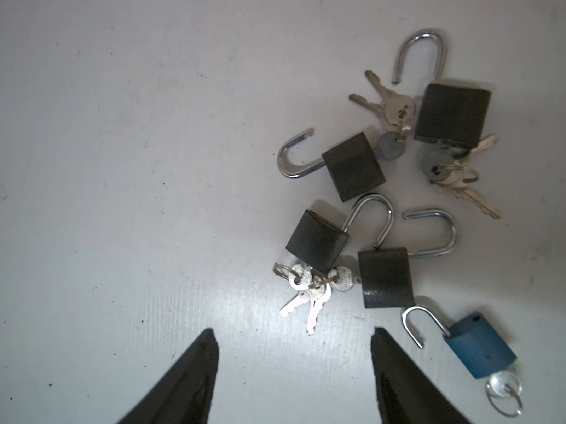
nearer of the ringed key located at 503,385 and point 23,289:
ringed key located at 503,385
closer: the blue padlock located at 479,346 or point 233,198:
blue padlock located at 479,346
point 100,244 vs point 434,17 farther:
point 100,244
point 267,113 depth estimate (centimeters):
16.7
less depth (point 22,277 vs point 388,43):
point 388,43
